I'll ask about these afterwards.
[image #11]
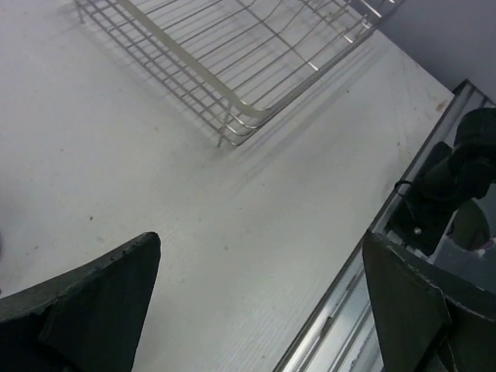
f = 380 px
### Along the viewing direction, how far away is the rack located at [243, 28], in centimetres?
57.4 cm

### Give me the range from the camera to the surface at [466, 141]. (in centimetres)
41.0 cm

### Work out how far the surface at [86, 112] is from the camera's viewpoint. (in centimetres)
43.8 cm

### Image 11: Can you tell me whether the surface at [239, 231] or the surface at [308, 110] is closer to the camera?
the surface at [239, 231]

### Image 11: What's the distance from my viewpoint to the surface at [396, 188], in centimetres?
51.5 cm

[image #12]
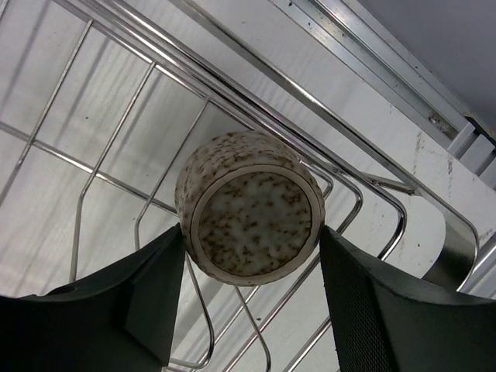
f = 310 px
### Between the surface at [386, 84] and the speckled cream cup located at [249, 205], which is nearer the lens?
the speckled cream cup located at [249, 205]

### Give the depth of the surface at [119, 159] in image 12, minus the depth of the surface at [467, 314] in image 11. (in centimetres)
10.3 cm

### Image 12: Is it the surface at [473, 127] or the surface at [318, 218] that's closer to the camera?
the surface at [318, 218]

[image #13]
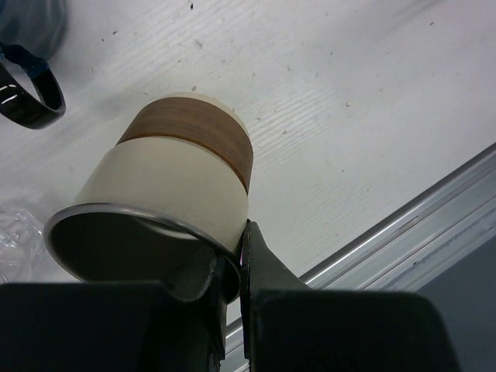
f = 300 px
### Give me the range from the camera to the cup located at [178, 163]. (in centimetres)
11.3 cm

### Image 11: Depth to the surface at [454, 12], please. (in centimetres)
63.5 cm

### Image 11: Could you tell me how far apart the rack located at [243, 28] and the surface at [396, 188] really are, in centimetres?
32.4 cm

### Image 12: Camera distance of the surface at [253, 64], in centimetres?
17.6 cm

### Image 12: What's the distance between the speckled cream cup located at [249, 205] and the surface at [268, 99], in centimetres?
8.1 cm

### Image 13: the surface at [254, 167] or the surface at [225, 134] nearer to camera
the surface at [225, 134]

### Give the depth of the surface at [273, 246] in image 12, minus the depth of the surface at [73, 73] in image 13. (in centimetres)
-5.4 cm

